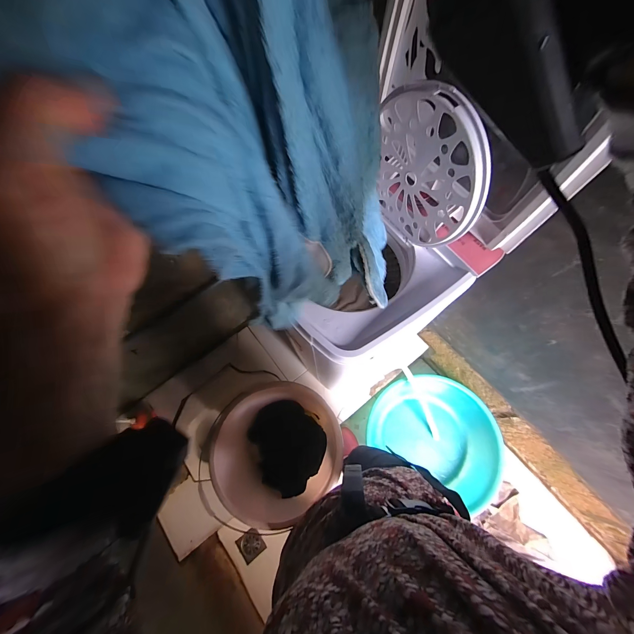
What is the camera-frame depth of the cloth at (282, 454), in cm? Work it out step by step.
Opposite edges: (287, 399), (287, 498)
Physical span parallel to the image plane ≈ 34.8 cm
Apparent span = 498 − 399 = 99 px
Focal length ≈ 270 px
Depth = focal length × physical span ÷ apparent span = 270 × 34.8 ÷ 99 = 94.9 cm
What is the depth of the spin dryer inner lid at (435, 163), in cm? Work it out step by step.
Opposite edges: (435, 80), (435, 247)
Physical span parallel to the image plane ≈ 30.6 cm
Apparent span = 247 − 80 = 167 px
Depth = focal length × physical span ÷ apparent span = 270 × 30.6 ÷ 167 = 49.5 cm
